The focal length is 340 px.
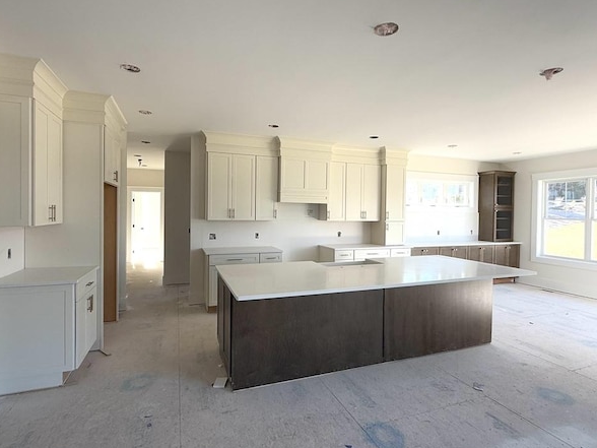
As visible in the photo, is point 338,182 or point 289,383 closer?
point 289,383

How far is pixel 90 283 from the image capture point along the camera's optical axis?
3193mm

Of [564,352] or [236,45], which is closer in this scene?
[236,45]

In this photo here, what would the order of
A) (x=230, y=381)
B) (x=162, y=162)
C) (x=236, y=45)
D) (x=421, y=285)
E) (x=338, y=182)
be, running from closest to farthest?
(x=236, y=45) < (x=230, y=381) < (x=421, y=285) < (x=338, y=182) < (x=162, y=162)

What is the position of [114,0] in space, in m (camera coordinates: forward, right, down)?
(1.79, -1.00, -1.21)

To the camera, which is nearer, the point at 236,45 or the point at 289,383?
the point at 236,45

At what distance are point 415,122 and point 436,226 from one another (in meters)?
3.37

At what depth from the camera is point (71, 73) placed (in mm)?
2805

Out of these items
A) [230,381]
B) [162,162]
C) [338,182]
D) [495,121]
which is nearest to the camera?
[230,381]

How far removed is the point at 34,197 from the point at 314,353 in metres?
2.62

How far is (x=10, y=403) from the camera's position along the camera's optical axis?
97.7 inches

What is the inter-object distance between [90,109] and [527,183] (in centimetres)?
772

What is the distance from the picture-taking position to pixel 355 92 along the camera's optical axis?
10.5 ft

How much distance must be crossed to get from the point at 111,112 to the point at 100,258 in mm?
1579

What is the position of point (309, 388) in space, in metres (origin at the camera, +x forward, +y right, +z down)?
(2.75, 0.09, 1.33)

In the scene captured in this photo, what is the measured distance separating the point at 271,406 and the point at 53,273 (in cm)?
222

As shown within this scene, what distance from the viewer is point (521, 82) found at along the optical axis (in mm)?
2893

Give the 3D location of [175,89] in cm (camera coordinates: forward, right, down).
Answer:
(313, -116, -126)

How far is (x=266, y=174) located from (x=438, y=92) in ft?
9.08

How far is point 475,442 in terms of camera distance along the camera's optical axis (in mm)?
2141

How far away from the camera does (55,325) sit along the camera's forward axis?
268 centimetres

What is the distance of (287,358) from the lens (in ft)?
9.27

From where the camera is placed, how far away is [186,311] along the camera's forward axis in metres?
4.79
